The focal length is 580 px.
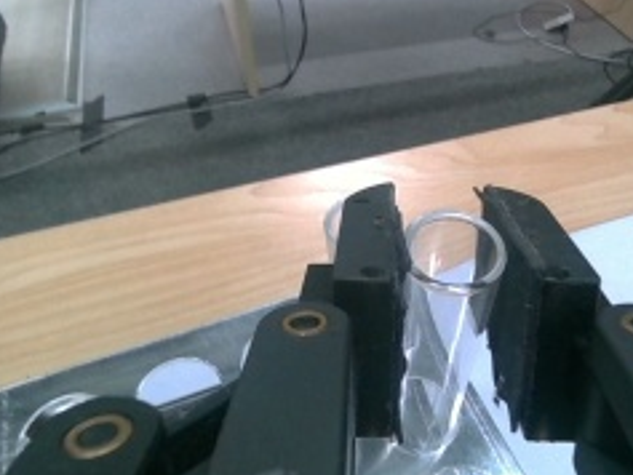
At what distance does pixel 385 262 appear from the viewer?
8.5 centimetres

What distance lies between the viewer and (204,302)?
267 mm

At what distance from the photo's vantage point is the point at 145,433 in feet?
0.20

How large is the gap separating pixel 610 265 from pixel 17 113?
5.218 ft

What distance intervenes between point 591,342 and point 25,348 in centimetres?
24.3

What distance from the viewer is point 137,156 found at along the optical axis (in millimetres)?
1387

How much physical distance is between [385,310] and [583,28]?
1931 millimetres

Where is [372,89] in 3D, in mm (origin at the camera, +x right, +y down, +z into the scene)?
(152, -394, 1529)

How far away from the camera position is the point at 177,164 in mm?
1359

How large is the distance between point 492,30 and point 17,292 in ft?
5.65

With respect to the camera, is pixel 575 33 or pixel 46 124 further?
pixel 575 33

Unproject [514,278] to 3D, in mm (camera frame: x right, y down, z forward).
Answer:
(30, 6, 86)

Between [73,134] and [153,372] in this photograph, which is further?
[73,134]

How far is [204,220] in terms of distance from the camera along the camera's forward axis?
30.3 cm

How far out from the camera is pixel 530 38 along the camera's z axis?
65.87 inches

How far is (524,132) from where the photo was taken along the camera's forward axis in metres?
0.34

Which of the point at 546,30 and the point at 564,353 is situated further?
the point at 546,30

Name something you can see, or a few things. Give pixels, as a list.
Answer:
- clear glass tube [452,308]
